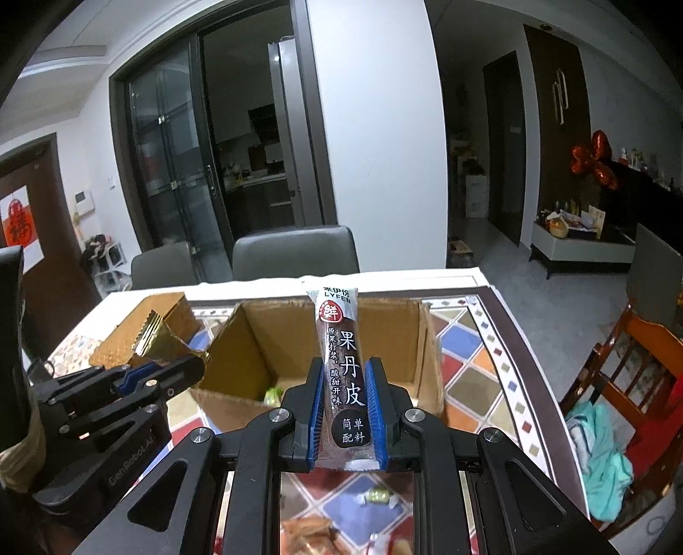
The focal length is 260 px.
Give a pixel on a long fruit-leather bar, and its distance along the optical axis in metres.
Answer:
[344, 367], 0.107 metres

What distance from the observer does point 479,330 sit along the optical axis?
0.427m

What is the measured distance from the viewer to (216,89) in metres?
2.471

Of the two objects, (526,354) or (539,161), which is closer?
(526,354)

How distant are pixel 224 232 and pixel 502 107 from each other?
301.7 centimetres

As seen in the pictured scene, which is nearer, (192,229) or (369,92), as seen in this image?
(369,92)

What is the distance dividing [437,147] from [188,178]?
4.913ft

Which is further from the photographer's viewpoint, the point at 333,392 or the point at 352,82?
the point at 352,82

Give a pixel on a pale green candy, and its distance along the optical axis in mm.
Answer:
(378,496), 219 mm

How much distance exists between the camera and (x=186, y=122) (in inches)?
45.41

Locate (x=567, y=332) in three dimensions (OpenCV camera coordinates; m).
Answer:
(1.418, 0.248, 1.231)

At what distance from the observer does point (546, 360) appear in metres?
1.114

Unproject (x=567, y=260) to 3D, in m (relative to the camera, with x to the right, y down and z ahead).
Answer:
(1.852, -0.280, 1.612)

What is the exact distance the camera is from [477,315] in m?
0.462

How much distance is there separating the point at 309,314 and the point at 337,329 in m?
0.194

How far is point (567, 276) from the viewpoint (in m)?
1.721

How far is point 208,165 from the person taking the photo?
1.288 metres

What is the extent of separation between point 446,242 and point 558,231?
1.120 m

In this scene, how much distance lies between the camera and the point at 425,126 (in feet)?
3.359
